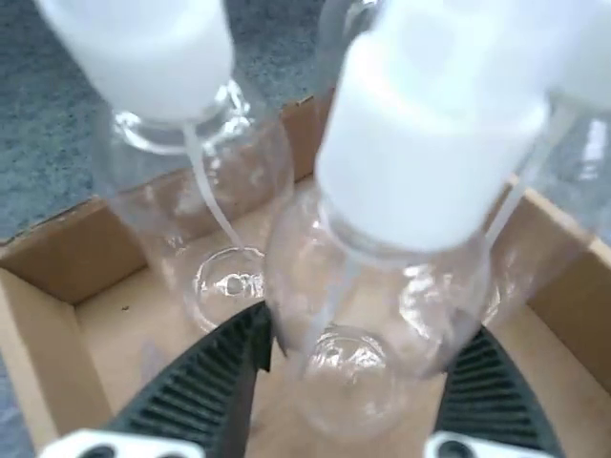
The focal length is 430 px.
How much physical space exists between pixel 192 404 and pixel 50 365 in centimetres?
6.3

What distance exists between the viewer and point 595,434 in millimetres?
140

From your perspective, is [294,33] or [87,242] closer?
[87,242]

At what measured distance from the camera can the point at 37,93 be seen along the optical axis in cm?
21.9

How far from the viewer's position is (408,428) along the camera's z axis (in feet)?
0.46

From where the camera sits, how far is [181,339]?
15.3 centimetres

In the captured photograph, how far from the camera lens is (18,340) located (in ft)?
0.37

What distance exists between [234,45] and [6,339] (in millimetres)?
187

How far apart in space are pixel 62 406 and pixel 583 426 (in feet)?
0.52

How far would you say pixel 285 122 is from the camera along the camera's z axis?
0.16m

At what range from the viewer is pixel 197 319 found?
0.16 meters

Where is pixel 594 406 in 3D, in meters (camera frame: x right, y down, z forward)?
(0.093, 0.060, 0.144)

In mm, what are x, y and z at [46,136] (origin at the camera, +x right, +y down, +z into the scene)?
(-128, -44, 204)

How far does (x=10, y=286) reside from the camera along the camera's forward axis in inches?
4.95

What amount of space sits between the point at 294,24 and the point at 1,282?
0.658 feet

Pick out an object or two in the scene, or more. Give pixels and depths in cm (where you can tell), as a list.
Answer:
- cardboard box (43, 287): 14.3 cm
- clear bottle (377, 287)

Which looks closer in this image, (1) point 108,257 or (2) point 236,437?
(2) point 236,437

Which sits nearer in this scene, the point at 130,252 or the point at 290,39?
the point at 130,252
